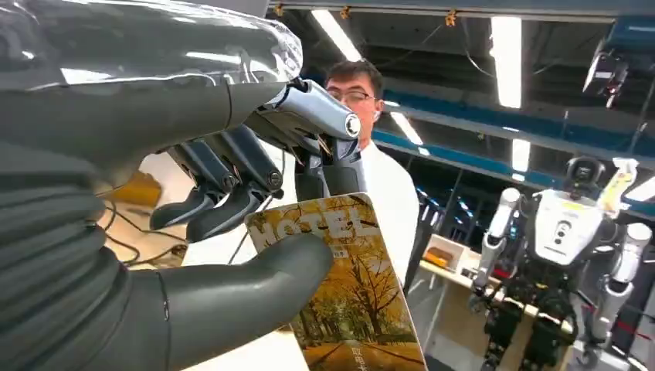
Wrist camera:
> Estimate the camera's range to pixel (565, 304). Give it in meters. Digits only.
1.654
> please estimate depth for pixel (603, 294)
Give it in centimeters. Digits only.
152.2
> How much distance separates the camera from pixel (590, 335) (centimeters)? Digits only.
155.6
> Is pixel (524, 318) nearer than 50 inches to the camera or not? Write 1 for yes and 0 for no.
0
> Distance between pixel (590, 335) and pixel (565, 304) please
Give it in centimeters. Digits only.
15.6
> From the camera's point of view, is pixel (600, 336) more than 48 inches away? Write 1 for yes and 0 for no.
1
